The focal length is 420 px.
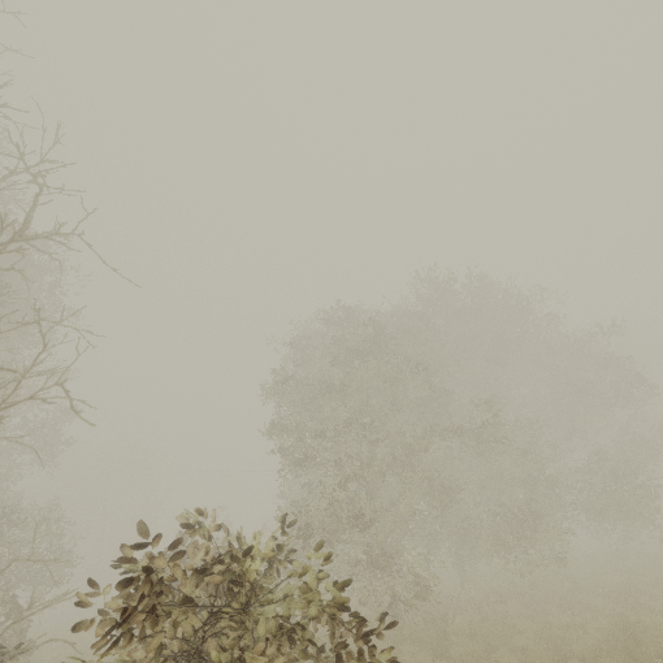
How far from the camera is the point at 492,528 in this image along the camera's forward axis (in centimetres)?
1627

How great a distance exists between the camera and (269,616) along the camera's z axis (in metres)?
3.76

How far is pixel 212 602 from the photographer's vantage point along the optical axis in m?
4.45

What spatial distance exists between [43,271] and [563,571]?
1028 inches

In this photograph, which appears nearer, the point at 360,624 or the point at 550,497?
the point at 360,624

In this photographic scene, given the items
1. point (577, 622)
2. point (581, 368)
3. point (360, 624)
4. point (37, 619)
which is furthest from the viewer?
point (37, 619)

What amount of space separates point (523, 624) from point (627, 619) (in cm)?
246

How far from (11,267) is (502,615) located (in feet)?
48.6

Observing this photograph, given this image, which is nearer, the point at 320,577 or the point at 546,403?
the point at 320,577

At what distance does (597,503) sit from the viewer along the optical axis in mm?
16295

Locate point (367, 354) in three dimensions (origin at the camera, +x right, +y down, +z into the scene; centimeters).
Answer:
(124, 81, 1362)

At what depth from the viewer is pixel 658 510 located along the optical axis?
14662 millimetres

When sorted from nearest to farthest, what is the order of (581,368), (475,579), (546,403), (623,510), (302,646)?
(302,646)
(623,510)
(475,579)
(581,368)
(546,403)

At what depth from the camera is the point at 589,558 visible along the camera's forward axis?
1786 cm

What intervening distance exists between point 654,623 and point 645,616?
209mm

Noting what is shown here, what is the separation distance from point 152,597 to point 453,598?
549 inches

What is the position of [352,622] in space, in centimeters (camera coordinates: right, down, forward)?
(25, 314, 430)

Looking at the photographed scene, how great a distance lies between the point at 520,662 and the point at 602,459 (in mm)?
11058

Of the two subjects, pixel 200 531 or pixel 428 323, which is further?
pixel 428 323

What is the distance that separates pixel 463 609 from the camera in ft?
39.8

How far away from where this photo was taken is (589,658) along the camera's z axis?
8.00 m
